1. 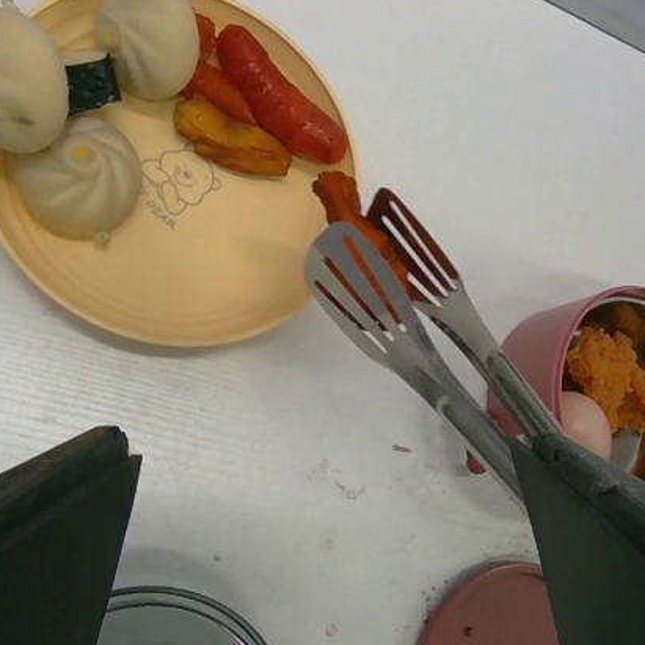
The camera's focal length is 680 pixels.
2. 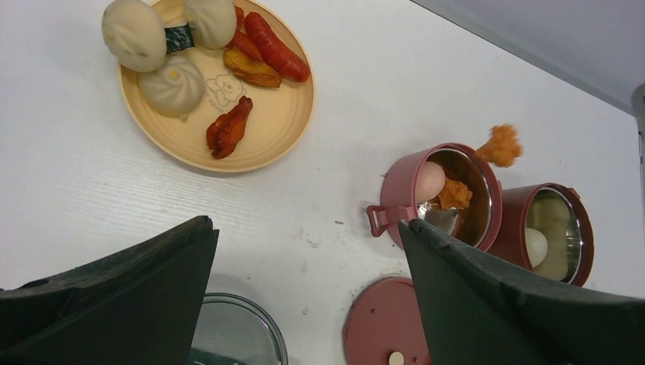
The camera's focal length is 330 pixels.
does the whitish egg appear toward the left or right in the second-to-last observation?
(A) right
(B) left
A
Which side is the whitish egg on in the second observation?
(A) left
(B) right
B
